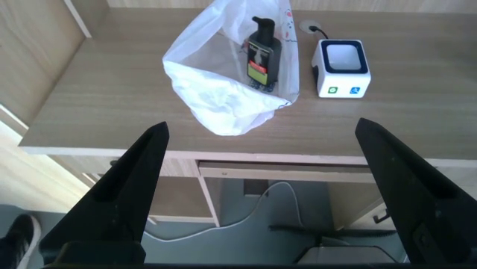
**Question:** Teleop here, how wide is the bottle so I can set the jaws?
**Answer:** 0.066m

**Question:** I'm curious how long the bottle is.
**Answer:** 0.128m

**Question:** I want to know how far the bottle is from the camera.
**Answer:** 0.455m

